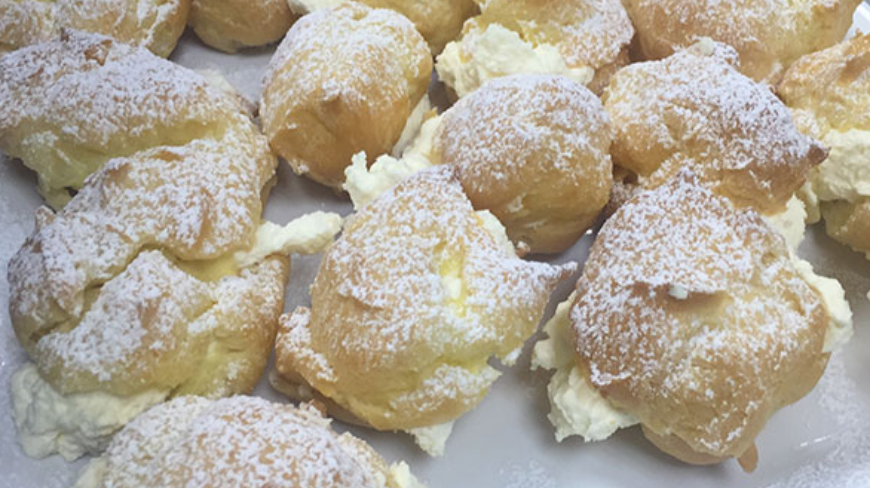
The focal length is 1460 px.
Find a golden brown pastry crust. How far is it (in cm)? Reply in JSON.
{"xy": [413, 309], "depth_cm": 34.3}
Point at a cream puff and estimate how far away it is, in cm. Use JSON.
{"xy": [689, 328], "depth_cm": 34.5}
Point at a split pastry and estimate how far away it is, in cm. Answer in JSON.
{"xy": [150, 289], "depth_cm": 34.8}
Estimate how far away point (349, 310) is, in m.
0.347
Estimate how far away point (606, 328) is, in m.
0.350
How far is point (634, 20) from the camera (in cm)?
43.6
